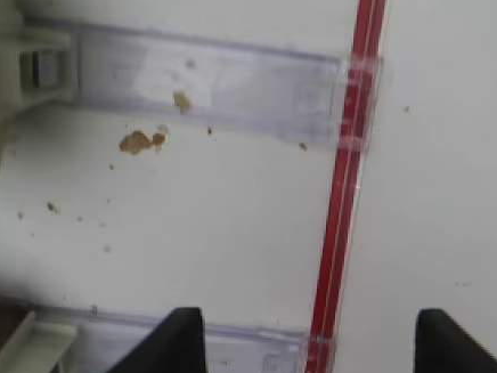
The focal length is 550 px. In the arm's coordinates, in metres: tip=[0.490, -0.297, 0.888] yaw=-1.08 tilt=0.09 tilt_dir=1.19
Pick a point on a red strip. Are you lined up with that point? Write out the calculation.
Red strip: pixel (339, 235)
Spot straight below the gripper: (324, 187)
Gap right in the image ≈ 0.007 m
Gap up in the image ≈ -0.022 m
Image right, in the arm's axes = (cos(yaw), sin(yaw)) = (cos(-1.08), sin(-1.08)) = (0.471, -0.882)
Image up, in the arm's axes = (-sin(yaw), cos(yaw)) = (0.882, 0.471)
Move = gap right × image right + gap up × image up = 0.007 × (0.471, -0.882) + (-0.022) × (0.882, 0.471) = (-0.016, -0.017) m
Target = tip + move = (0.490, -0.297) + (-0.016, -0.017) = (0.474, -0.314) m
Distance to move = √((-0.016)² + (-0.017)²) = 0.023 m
Lined up (within 0.02 m)? 0.023 ≥ 0.02, so no
